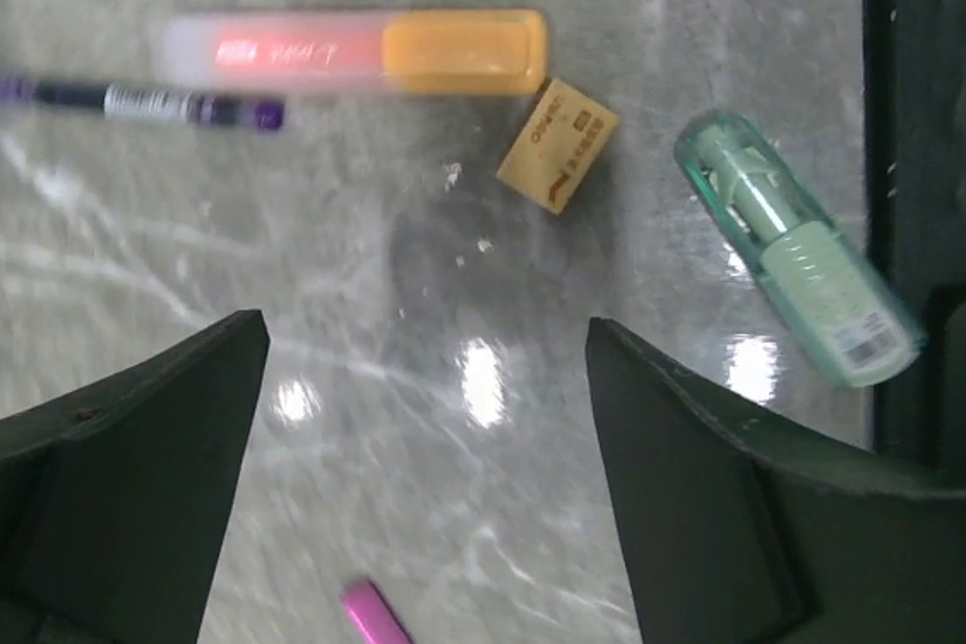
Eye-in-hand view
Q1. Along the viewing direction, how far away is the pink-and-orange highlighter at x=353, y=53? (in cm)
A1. 19.3

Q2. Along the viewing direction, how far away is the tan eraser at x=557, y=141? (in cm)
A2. 18.9

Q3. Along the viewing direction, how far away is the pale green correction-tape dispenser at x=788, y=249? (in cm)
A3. 18.1

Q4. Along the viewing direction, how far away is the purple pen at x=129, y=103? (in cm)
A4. 21.8

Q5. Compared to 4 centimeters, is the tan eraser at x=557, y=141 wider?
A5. no

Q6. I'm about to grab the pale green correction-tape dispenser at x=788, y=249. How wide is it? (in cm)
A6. 2.5

